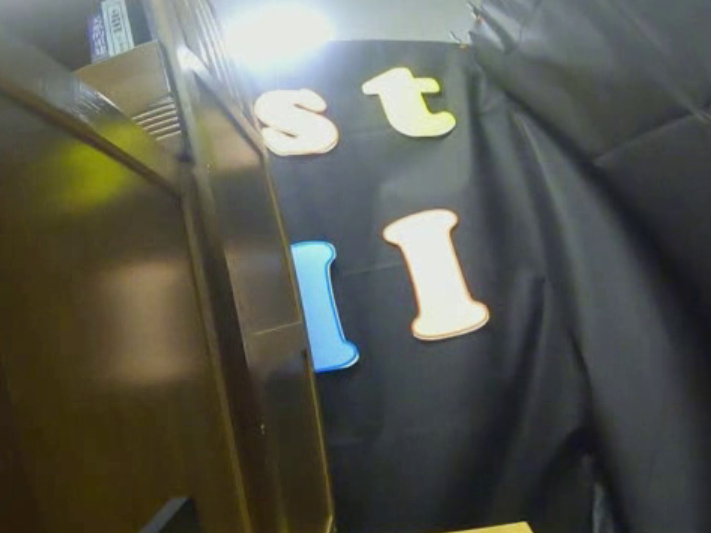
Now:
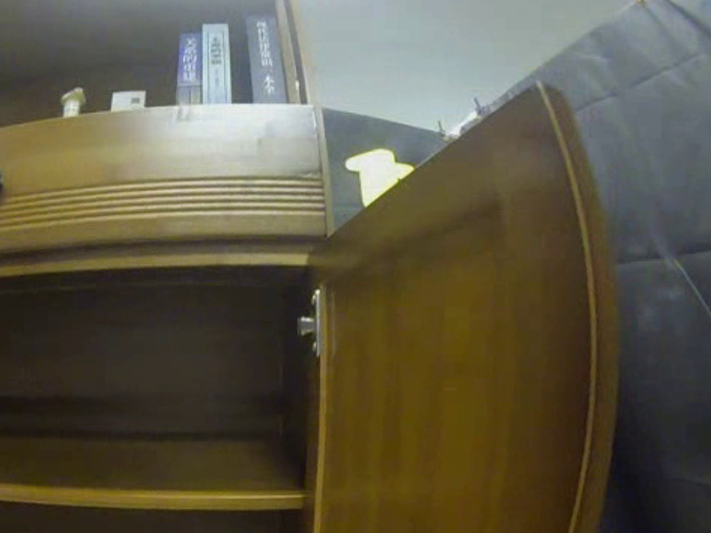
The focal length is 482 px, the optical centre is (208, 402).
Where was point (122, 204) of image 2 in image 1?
hidden
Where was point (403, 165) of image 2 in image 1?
[421, 81]
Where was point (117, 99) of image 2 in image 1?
hidden
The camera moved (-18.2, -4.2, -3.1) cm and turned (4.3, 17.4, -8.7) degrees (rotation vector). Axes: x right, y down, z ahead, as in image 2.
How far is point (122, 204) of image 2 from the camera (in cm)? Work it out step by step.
Same point in image 1: hidden, so can't triangulate
Estimated depth ≈ 34.8 cm
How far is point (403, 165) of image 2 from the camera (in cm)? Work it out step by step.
Same point in image 1: (421, 81)
Lens distortion: too large to triangulate
Estimated depth ≈ 119.9 cm
